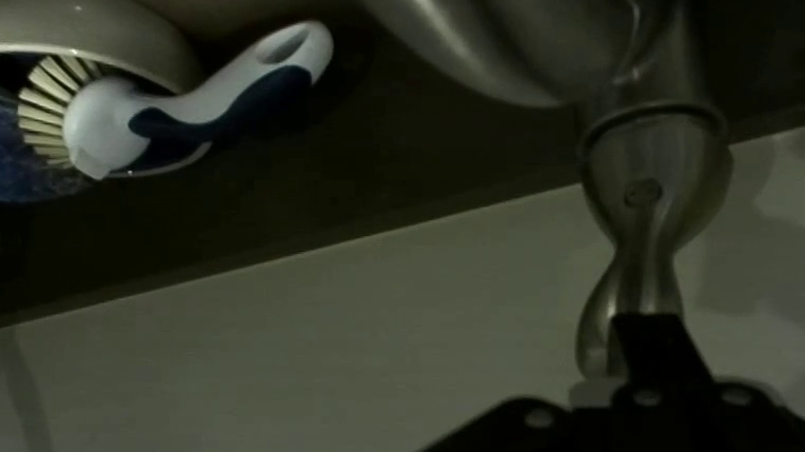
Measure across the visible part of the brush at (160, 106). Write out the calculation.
Real size ≈ 14.2 cm
Edges: (19, 126), (311, 86)
Size in the image = √((311 - 19)² + (126 - 86)²) = 295 px
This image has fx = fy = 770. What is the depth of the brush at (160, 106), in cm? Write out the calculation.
Depth = focal length × real size / size in the image = 770 × 14.2 / 295 = 37.1 cm
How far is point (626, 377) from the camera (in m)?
0.14
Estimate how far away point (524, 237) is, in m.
0.39
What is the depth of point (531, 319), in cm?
37.5
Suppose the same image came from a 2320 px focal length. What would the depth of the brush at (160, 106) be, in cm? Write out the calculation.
Depth = focal length × real size / size in the image = 2320 × 14.2 / 295 = 111.7 cm
